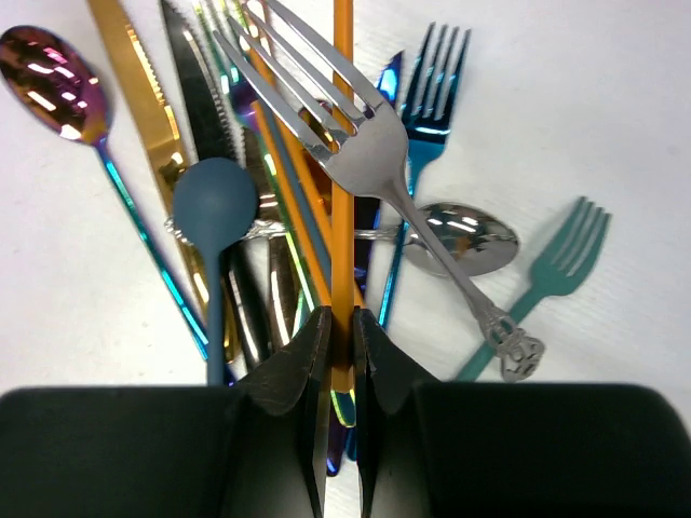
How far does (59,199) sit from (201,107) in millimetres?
91

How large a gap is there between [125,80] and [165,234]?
7.6 centimetres

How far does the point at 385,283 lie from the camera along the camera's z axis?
209 mm

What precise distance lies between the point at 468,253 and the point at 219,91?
14.0 cm

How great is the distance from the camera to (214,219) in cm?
19.9

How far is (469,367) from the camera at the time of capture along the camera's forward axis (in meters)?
0.212

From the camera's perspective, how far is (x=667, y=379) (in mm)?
206

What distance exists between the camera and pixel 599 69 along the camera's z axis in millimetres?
190

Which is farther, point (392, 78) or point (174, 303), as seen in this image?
point (174, 303)

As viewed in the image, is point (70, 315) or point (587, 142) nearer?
point (587, 142)

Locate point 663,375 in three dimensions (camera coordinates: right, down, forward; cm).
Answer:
(15.8, 5.8, 20.6)

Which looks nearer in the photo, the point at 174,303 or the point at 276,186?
the point at 276,186

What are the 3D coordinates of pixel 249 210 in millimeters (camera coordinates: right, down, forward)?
(-43, -22, 200)

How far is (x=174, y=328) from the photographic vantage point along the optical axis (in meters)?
0.224

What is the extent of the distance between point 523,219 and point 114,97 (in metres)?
0.208

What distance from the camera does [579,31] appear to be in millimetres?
188

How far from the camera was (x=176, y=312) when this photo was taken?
8.78 inches

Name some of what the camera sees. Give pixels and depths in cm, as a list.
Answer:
- thin gold handle (342, 248): 13.5 cm
